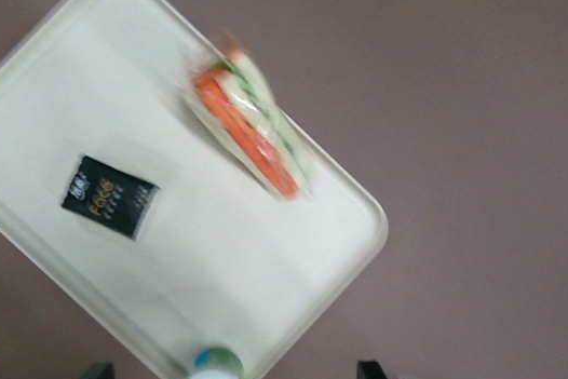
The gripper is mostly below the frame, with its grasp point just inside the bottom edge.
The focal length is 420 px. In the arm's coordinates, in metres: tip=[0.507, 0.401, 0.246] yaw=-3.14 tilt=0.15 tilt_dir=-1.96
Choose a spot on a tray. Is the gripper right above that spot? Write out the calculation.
Tray: at (231, 266)
Spot straight below the gripper: (243, 279)
Gap right in the image ~ -0.012 m
Gap up in the image ~ 0.014 m
Image right, in the arm's axes = (cos(yaw), sin(yaw)) = (cos(-3.14), sin(-3.14)) = (-1.000, -0.002)
Image up, in the arm's axes = (-sin(yaw), cos(yaw)) = (0.002, -1.000)
Move = gap right * image right + gap up * image up = -0.012 * (-1.000, -0.002) + 0.014 * (0.002, -1.000) = (0.012, -0.014) m
Goal = tip + move = (0.507, 0.401) + (0.012, -0.014) = (0.519, 0.387) m
Length of the move = sqrt(0.012**2 + (-0.014)**2) = 0.018 m
Lined up (within 0.02 m)? 0.018 < 0.02, so yes
